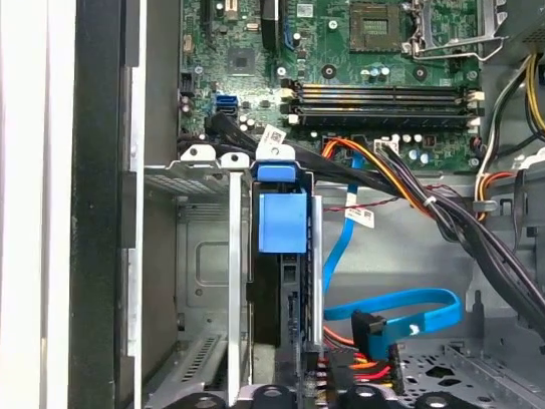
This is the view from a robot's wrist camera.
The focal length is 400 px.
> Which is the closer of the two, point (515, 295) or point (249, 87)? Reply in plain English.
It's point (515, 295).
> What is the distance between the camera and point (179, 221), in centimetres? Reply in plain English.
Around 33.2 cm.
> Tell me how far into the scene point (23, 317) sits, measured from the camera. Measure in centimetres. Reply in plain English.
The depth is 33.2 cm.
> camera to point (189, 278) distance pls
Measure in centimetres. Reply in plain English.
32.9 cm or so.
> distance camera point (531, 17)
Measure in centimetres. Reply in plain English.
27.0 cm, roughly.
